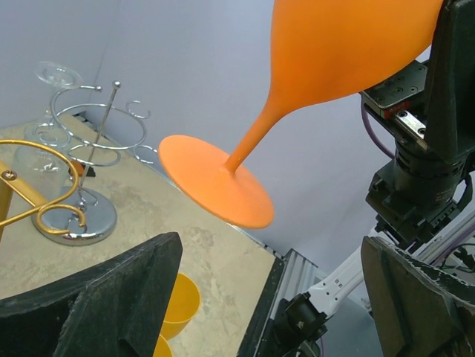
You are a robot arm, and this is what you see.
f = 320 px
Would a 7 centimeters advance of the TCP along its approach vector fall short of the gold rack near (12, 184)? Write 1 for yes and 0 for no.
1
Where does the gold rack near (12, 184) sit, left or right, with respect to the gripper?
Left.
